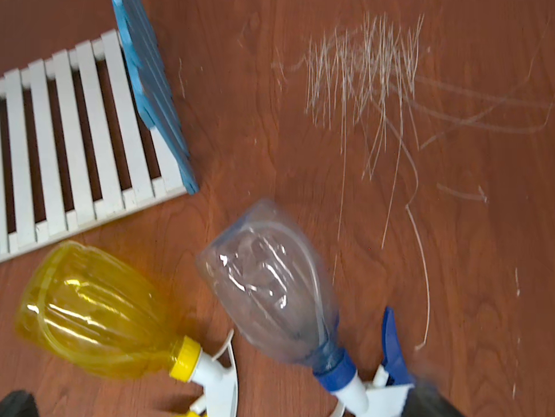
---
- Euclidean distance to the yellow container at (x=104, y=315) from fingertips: 23.3 centimeters
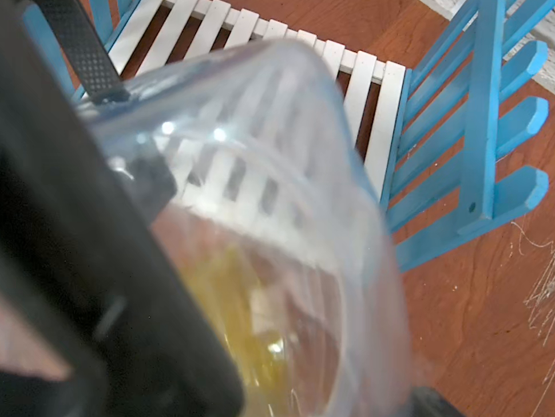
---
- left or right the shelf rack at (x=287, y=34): right
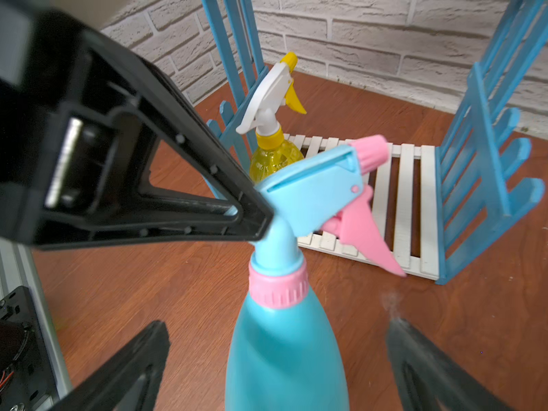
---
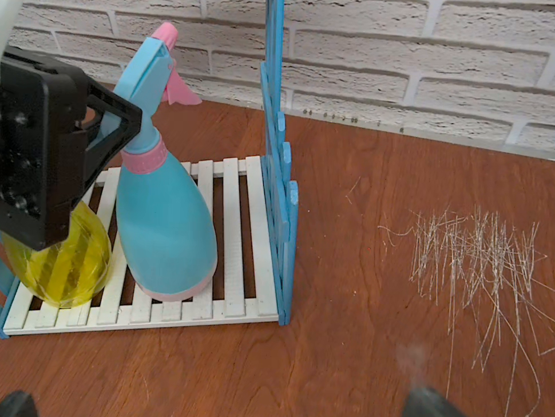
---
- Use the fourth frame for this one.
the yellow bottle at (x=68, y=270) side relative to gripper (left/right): left
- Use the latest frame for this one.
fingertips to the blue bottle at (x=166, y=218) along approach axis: 19.9 centimeters
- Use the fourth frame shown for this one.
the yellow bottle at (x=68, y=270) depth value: 37.4 centimeters
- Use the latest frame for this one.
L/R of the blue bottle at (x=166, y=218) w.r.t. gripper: left
